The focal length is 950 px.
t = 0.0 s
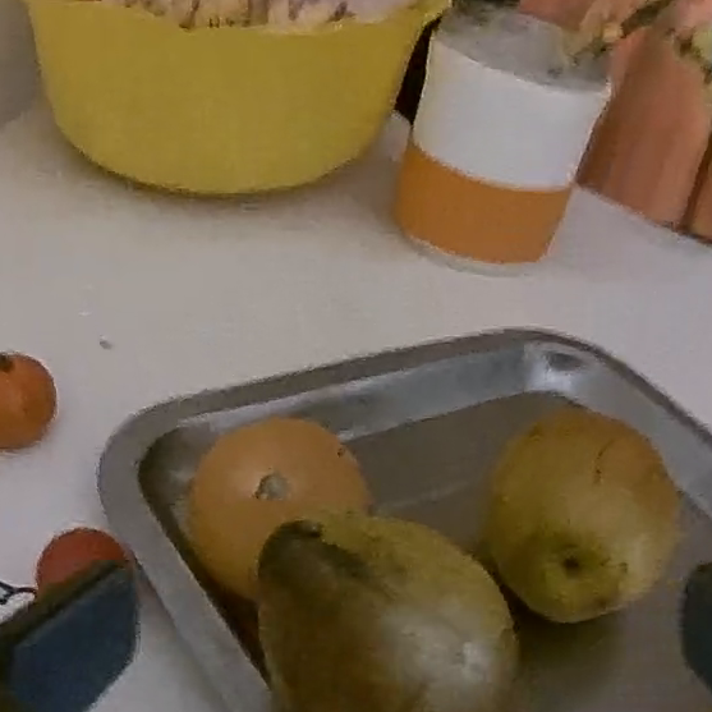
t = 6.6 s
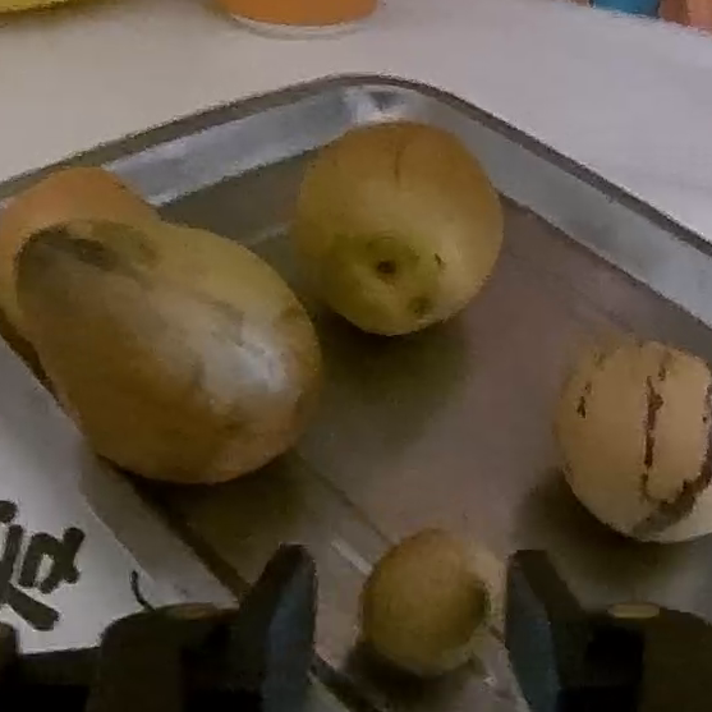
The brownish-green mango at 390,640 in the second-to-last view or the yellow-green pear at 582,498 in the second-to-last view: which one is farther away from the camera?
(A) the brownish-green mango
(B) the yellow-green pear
B
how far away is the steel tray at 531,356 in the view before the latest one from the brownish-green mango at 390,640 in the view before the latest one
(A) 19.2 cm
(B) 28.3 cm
A
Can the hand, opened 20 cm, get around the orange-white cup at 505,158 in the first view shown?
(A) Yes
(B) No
A
